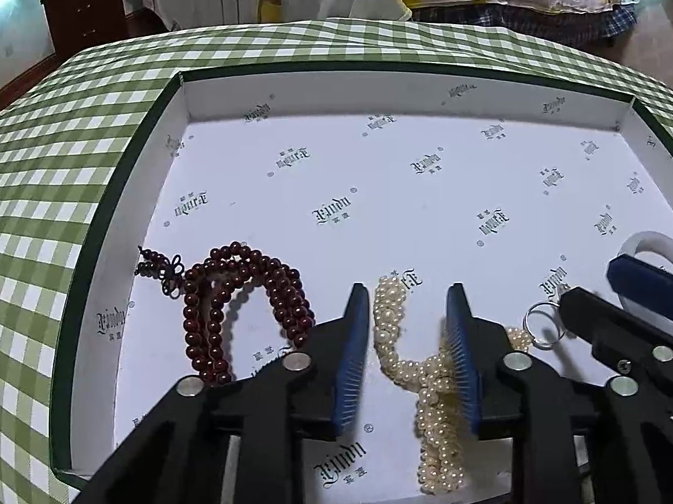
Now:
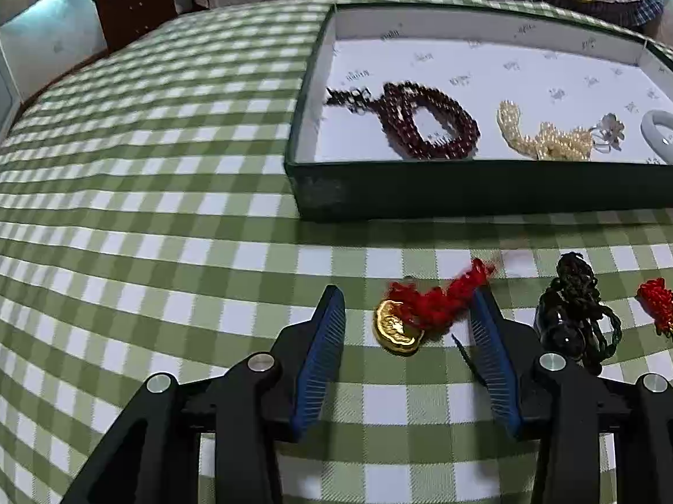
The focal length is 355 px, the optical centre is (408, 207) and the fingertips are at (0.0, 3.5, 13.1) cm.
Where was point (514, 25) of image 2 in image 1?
[441, 86]
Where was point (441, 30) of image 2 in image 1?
[331, 101]
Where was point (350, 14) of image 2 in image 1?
[202, 85]
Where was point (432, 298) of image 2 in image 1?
out of view
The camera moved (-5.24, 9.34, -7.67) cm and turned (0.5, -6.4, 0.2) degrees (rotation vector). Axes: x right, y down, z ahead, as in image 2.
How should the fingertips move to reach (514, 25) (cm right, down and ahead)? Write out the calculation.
In image 1: (441, 86)
Lens distortion: too large to triangulate
Estimated depth ~ 28.2 cm
Right of the camera ~ 9.6 cm
Down from the camera ~ -16.6 cm
Offset = (right, down, depth) - fingertips = (9.6, -16.6, 28.2) - (0.0, 3.5, 13.1) = (9.6, -20.1, 15.1) cm
Between the fingers? no
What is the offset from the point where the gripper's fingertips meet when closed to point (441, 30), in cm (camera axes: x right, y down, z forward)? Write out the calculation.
In image 1: (331, 101)
Lens distortion: too large to triangulate
Estimated depth ~ 28.2 cm
Right of the camera ~ 2.8 cm
Down from the camera ~ -15.5 cm
Offset = (right, down, depth) - fingertips = (2.8, -15.5, 28.2) - (0.0, 3.5, 13.1) = (2.8, -19.0, 15.1) cm
Between the fingers? no
